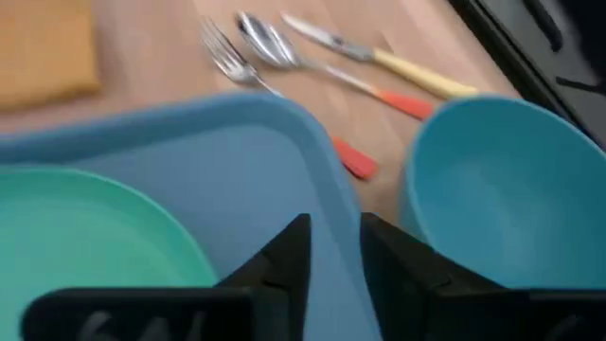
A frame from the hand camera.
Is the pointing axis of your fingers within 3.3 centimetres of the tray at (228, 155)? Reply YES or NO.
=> NO.
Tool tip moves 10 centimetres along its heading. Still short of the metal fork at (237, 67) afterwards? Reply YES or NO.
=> YES.
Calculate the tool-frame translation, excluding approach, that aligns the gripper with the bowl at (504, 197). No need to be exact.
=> Right by 15 centimetres, down by 5 centimetres.
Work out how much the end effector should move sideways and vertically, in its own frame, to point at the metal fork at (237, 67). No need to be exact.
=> Left by 7 centimetres, up by 5 centimetres.
